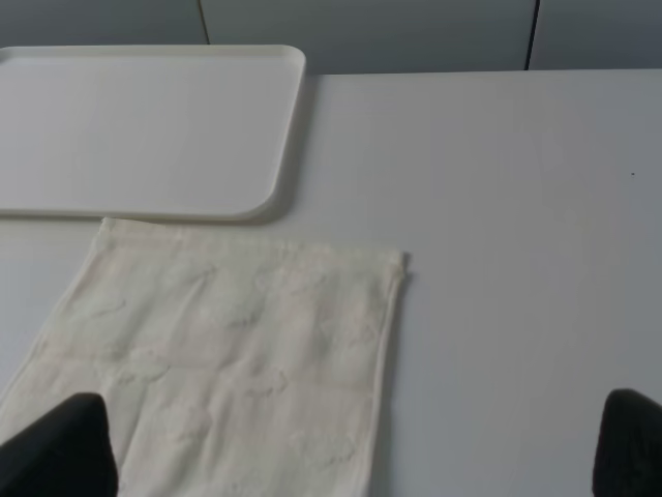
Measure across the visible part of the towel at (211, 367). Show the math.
Actual size ≈ 23.9 cm
Edge pixels: (33, 346), (381, 388)
Size in pixels = √((381 - 33)² + (388 - 346)²) = 351 px
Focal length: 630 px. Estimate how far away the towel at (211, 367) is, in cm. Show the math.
Distance = focal length × actual size / size in pixels = 630 × 23.9 / 351 = 42.9 cm
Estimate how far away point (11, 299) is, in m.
0.464
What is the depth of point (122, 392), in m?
0.408
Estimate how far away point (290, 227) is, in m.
0.497
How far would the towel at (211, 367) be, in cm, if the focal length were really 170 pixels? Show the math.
Distance = focal length × actual size / size in pixels = 170 × 23.9 / 351 = 11.6 cm
